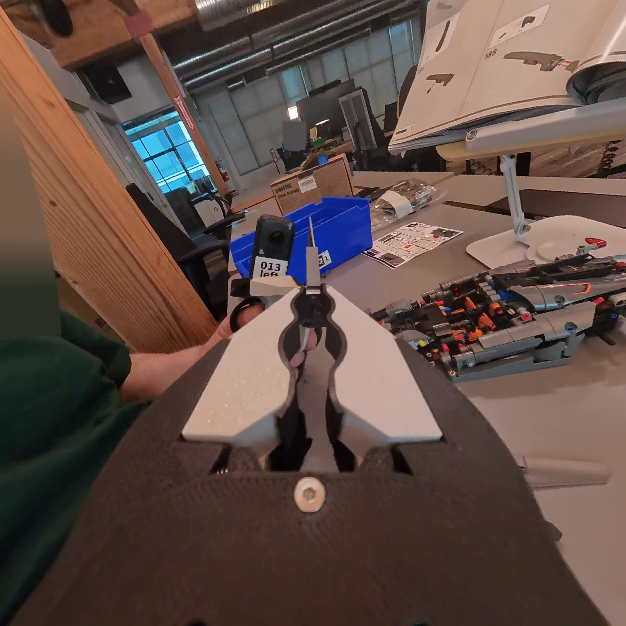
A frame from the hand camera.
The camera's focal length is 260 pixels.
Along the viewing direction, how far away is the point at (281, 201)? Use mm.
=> 1008 millimeters
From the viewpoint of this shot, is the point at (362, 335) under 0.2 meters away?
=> yes
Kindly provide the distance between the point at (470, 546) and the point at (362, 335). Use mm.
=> 61 millimeters
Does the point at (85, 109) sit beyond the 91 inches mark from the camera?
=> yes
